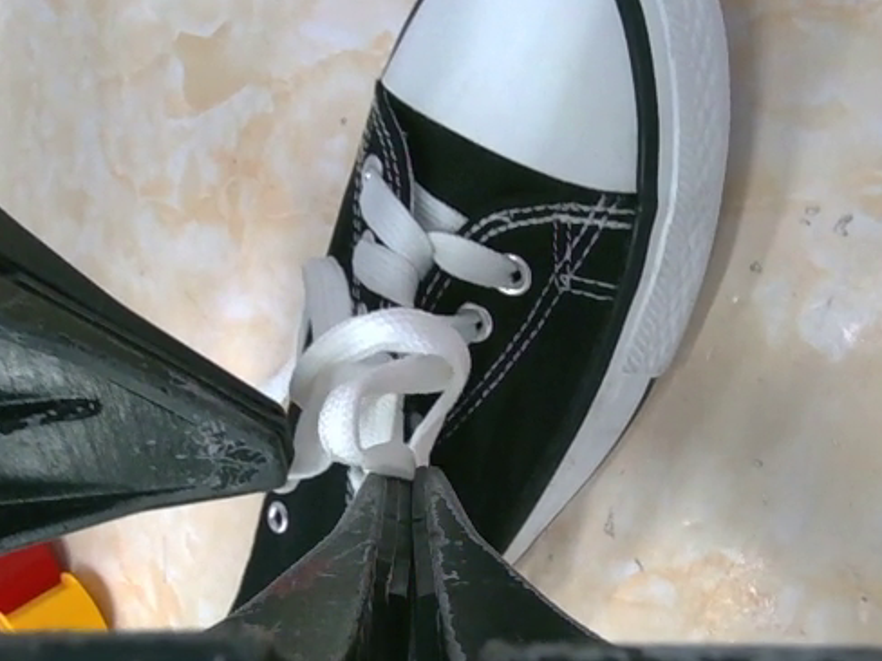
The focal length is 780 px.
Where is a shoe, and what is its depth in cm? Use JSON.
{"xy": [501, 288], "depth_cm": 17.2}
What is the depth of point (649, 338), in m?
0.167
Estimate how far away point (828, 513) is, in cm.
16.7
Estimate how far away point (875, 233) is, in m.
0.157
